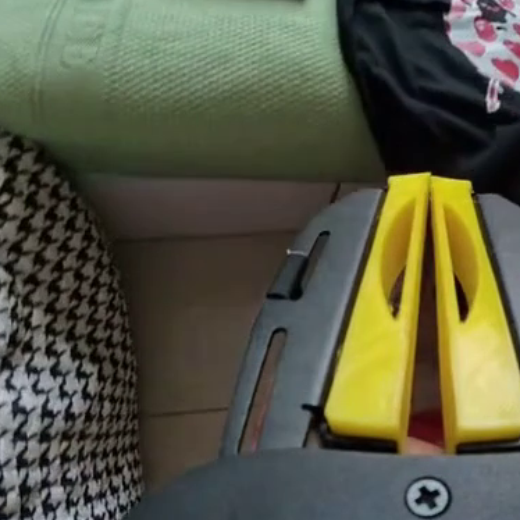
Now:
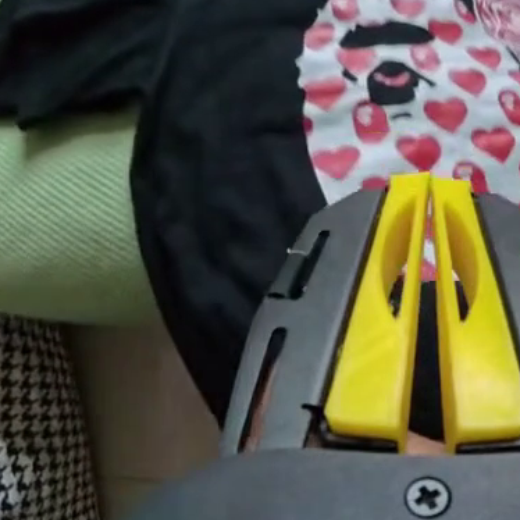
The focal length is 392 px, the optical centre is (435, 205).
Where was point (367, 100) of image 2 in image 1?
[480, 16]
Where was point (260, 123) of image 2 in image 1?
[415, 21]
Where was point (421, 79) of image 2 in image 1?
[506, 11]
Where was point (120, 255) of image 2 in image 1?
[321, 84]
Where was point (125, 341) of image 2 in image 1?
[180, 260]
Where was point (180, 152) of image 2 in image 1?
[368, 23]
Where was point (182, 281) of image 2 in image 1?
[388, 97]
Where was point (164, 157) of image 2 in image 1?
[357, 24]
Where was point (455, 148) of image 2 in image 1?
out of view
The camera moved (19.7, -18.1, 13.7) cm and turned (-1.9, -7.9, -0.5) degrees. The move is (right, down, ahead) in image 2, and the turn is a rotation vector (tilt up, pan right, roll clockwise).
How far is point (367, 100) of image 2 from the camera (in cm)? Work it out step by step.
In image 1: (480, 16)
Lens distortion: too large to triangulate
Estimated depth: about 35.4 cm
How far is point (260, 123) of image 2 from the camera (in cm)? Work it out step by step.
In image 1: (415, 21)
Lens distortion: too large to triangulate
Estimated depth: about 32.2 cm
